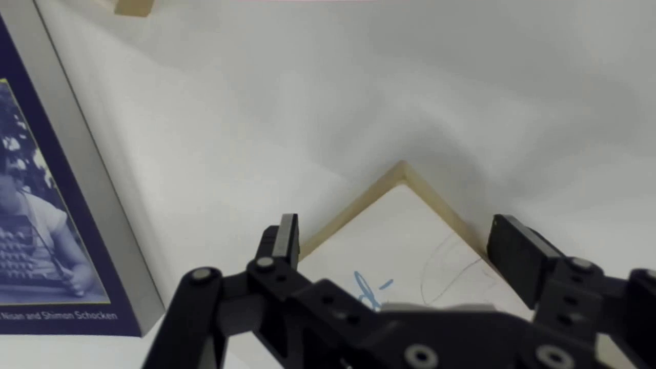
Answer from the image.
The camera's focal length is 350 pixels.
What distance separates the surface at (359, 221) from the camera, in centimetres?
18.1 cm
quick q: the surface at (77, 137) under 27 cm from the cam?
yes
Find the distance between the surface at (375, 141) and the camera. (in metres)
0.167 m
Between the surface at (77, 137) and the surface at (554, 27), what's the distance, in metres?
0.236 m
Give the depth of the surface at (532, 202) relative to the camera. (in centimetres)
16.3 cm
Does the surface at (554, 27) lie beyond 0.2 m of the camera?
no
